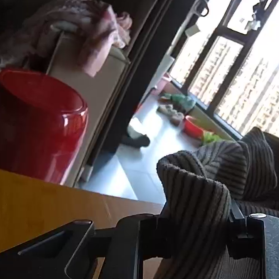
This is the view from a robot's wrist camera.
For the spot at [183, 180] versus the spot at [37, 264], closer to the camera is the spot at [37, 264].
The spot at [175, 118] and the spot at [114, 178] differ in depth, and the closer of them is the spot at [114, 178].
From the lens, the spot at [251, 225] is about 3.7 inches away.
